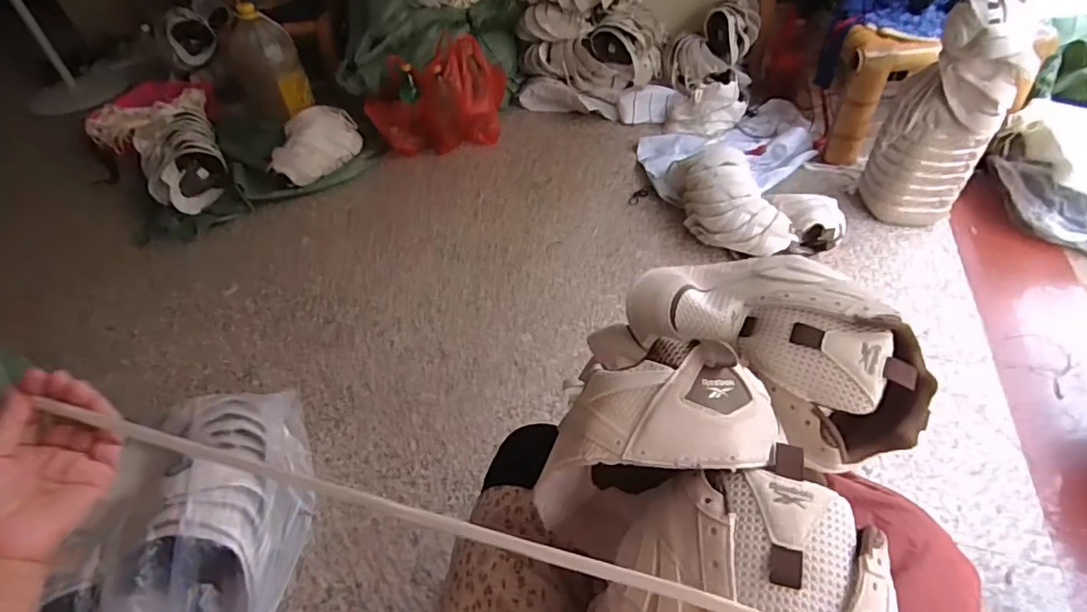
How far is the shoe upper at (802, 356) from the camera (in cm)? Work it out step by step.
Opposite edges: (665, 268), (912, 448)
Actual size ~ 22.5 cm
Size in pixels = sqrt((912 - 665)**2 + (448 - 268)**2) = 306 px
Focal length ~ 550 px
Depth = focal length * actual size / size in pixels = 550 * 22.5 / 306 = 40.4 cm
